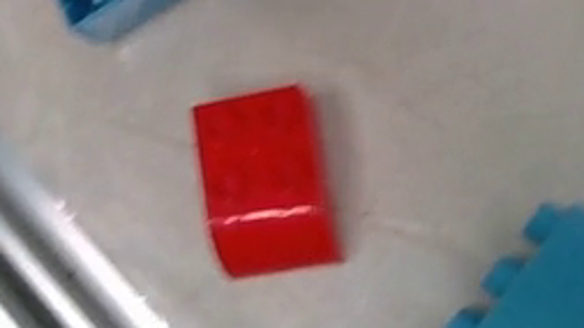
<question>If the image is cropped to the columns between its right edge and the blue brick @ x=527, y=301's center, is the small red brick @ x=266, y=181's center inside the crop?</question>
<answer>no</answer>
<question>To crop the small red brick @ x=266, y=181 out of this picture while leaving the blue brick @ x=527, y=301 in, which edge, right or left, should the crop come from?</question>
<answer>left</answer>
